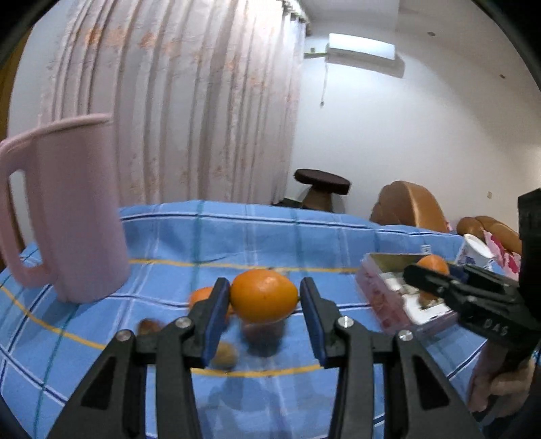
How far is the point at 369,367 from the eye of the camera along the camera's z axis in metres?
0.05

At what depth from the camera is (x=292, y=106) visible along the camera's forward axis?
2038 millimetres

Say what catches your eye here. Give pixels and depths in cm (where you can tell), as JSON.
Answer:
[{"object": "blue checked tablecloth", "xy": [304, 236], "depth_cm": 33.0}, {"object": "box", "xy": [402, 297], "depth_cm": 19.8}, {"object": "paper cup", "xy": [475, 253]}, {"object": "brown chair", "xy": [405, 210], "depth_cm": 121.4}]

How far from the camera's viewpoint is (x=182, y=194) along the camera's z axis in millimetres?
1123

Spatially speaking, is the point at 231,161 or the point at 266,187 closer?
the point at 231,161

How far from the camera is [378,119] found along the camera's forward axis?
189.9 cm

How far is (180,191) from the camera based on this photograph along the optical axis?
1.11m

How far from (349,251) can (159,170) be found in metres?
1.01

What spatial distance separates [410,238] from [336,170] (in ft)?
7.27

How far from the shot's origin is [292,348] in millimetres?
190

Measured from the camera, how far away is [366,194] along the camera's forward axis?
91.77 inches

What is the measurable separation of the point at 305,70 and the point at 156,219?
266.1 centimetres

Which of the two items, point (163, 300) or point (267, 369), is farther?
point (163, 300)

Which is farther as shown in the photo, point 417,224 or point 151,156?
point 417,224

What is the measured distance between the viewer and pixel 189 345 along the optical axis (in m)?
0.07

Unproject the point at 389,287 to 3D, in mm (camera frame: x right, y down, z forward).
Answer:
(160, 72, 223)

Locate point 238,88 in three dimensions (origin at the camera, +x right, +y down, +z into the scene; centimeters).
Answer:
(-17.7, -97.8, 116.6)

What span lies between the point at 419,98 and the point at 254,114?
202.4 cm
